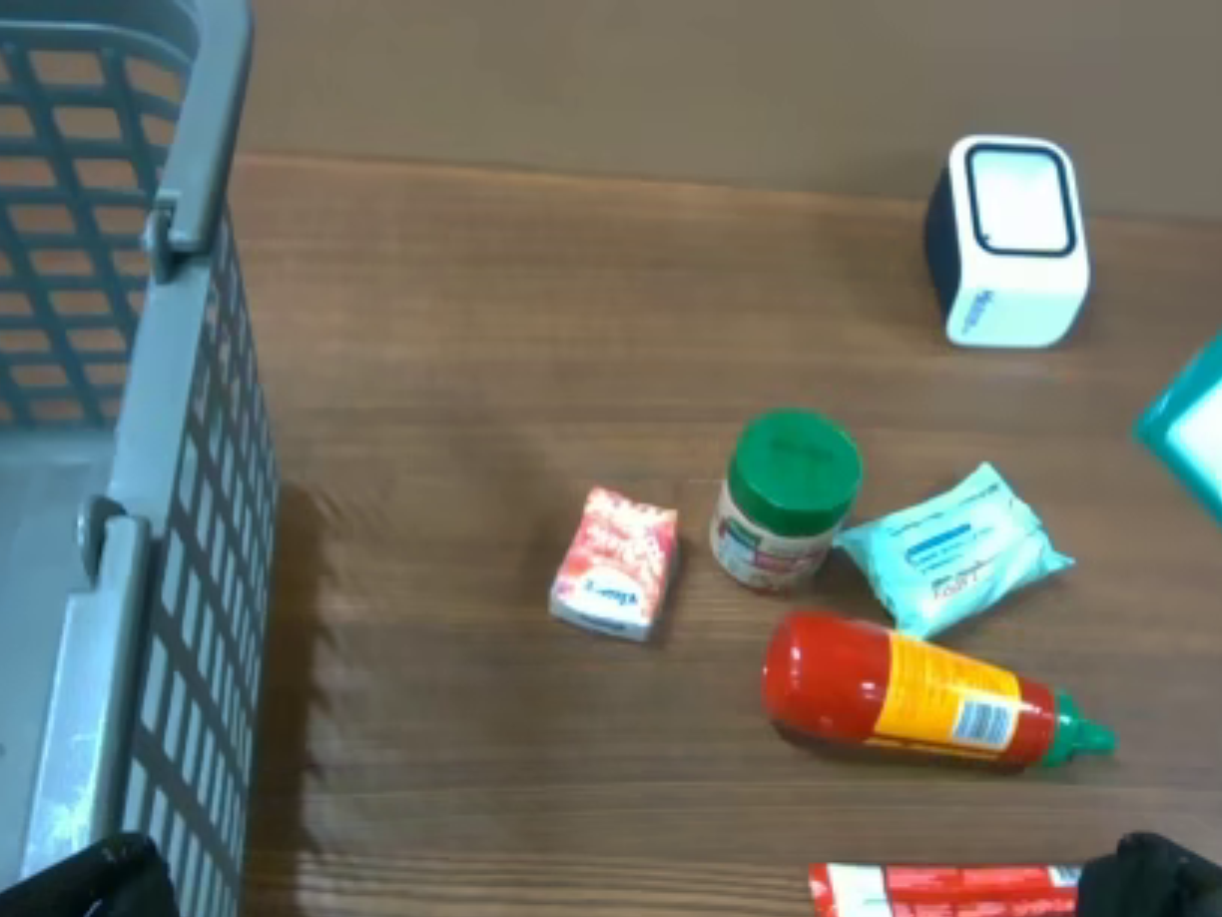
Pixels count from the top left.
* **the pale green packet at column 956, row 549 depth from viewpoint:** 0.540 meters
* **the pale green packet at column 956, row 549 est. width:** 0.067 meters
